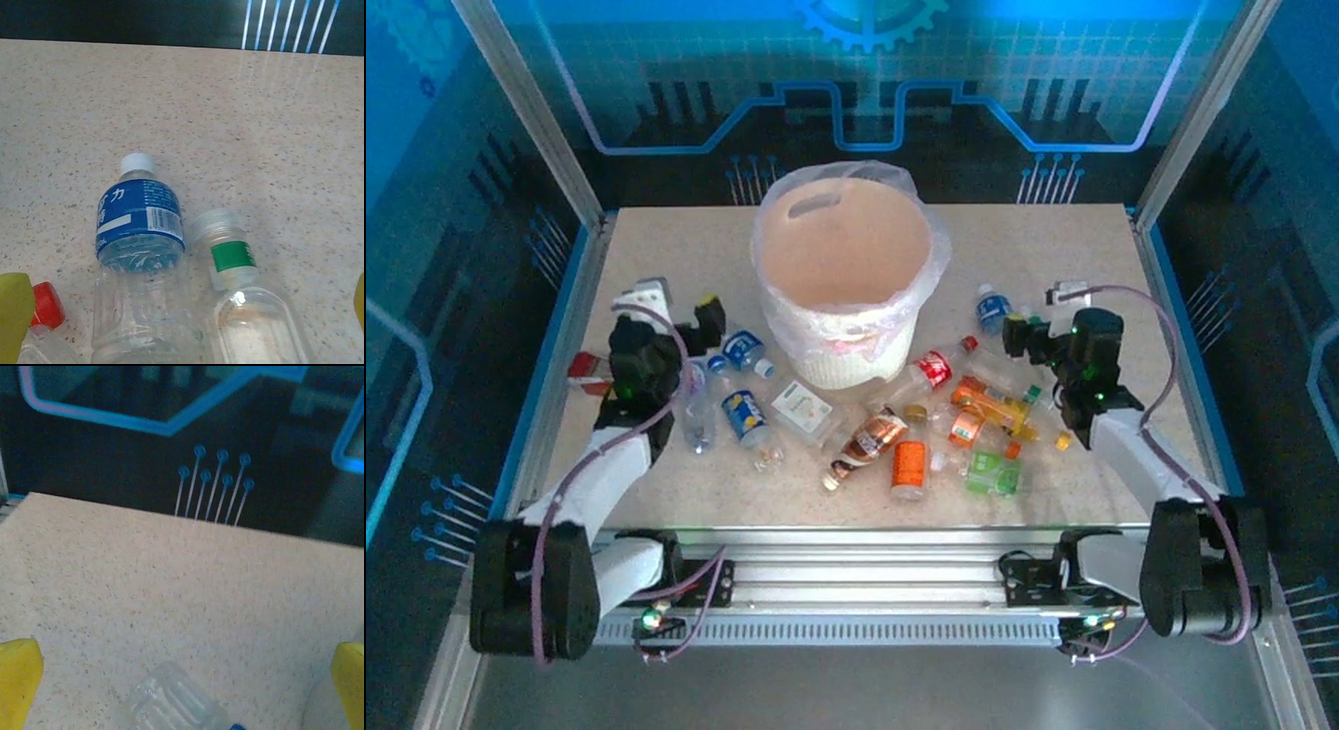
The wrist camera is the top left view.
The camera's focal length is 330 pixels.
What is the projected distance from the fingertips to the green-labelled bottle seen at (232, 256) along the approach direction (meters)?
The green-labelled bottle seen at (232, 256) is 0.101 m ahead.

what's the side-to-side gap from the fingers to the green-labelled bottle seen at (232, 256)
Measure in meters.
That's 0.028 m to the right.

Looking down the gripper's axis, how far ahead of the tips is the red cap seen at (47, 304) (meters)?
0.075 m from the fingertips.

